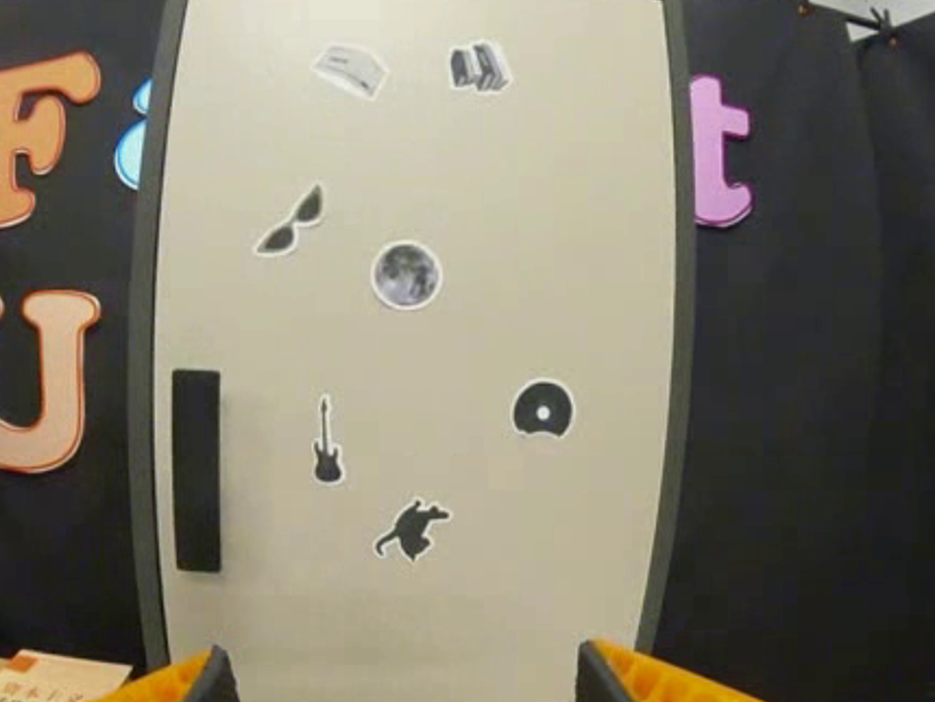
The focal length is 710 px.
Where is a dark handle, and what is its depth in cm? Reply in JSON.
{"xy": [197, 471], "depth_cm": 40.2}
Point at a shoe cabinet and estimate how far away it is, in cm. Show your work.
Position in the image: (413, 378)
Opposite edges: (129, 392), (681, 392)
Apparent span = 681 - 129 = 552 px
Real span ~ 36.0 cm
Depth = focal length * real span / apparent span = 710 * 36.0 / 552 = 46.3 cm
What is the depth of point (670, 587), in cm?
110.9
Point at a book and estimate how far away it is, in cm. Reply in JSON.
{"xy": [33, 698], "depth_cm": 65.0}
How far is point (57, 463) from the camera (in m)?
0.924
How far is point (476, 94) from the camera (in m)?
0.436
